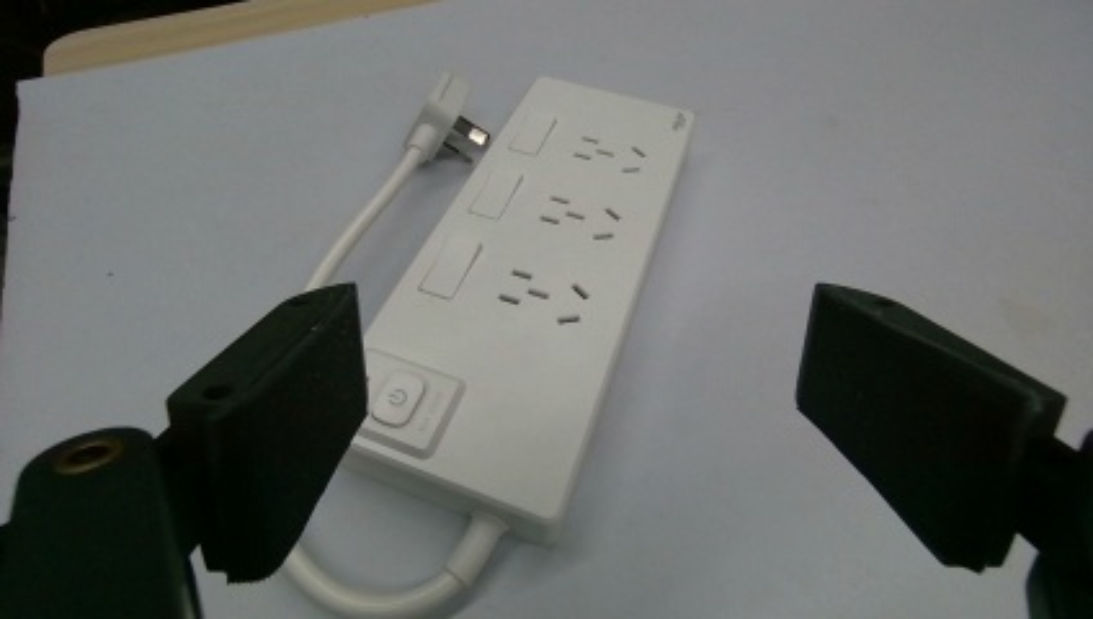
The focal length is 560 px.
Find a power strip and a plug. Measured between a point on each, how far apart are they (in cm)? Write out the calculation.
Power strip: pixel (496, 334), depth ≈ 19.7 cm
Plug: pixel (442, 127), depth ≈ 26.2 cm
Difference in the image plane ≈ 9.9 cm
Depth difference = 26.2 - 19.7 = 6.5 cm
Straight-line distance = sqrt(difference in the image plane^2 + depth difference^2) = sqrt(9.9^2 + 6.5^2) = 11.8 cm
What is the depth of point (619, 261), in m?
0.22
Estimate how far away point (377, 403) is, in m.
0.18
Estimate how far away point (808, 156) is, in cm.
29.4
